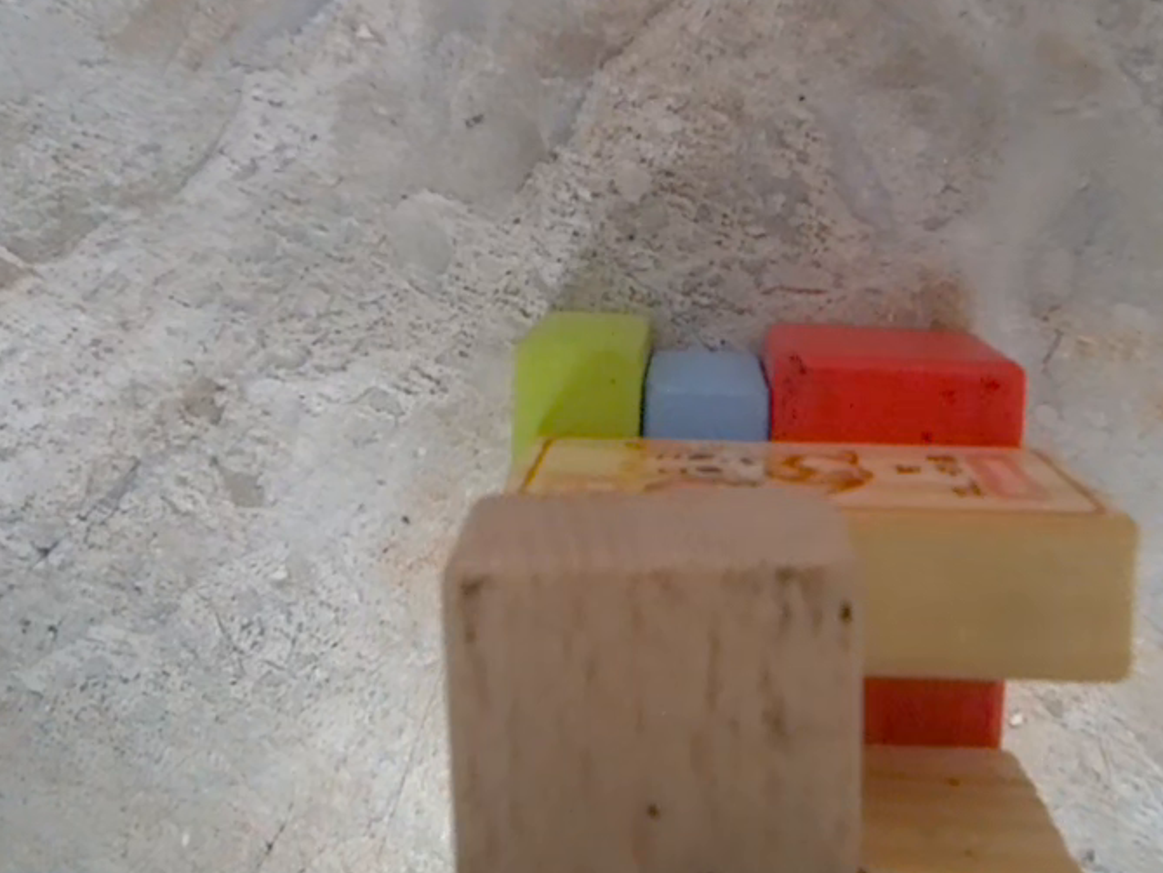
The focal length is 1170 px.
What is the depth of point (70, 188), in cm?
16.7
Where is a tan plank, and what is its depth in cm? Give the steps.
Position in the image: (644, 619)
Edge pixels: (456, 872), (856, 872)
Apparent span = 856 − 456 = 400 px
True span ≈ 2.9 cm
Distance = focal length × true span ÷ apparent span = 1170 × 2.9 ÷ 400 = 8.5 cm
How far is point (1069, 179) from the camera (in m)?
0.162
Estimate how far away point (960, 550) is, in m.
0.108
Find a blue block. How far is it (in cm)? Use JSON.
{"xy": [701, 379], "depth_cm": 14.0}
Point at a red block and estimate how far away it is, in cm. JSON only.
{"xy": [852, 379], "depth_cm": 13.6}
